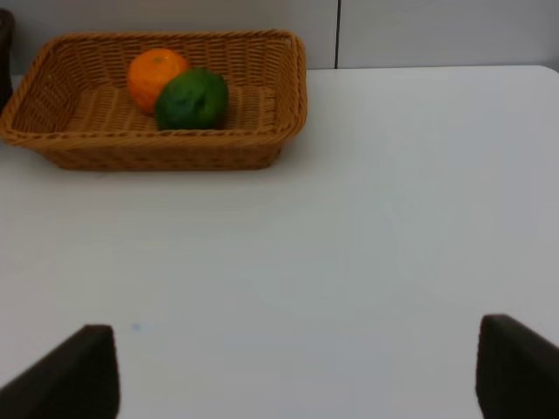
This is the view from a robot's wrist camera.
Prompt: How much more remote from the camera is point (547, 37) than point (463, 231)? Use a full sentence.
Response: Along the optical axis, point (547, 37) is offset behind point (463, 231) by 159 millimetres.

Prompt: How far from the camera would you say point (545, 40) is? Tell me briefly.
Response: The picture puts point (545, 40) at a depth of 648 millimetres.

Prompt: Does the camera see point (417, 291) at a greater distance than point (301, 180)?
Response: No

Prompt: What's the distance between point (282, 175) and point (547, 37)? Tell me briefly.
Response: From point (282, 175) to point (547, 37) it is 375 millimetres.

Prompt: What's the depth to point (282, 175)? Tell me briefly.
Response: Point (282, 175) lies at roughly 546 millimetres from the camera.

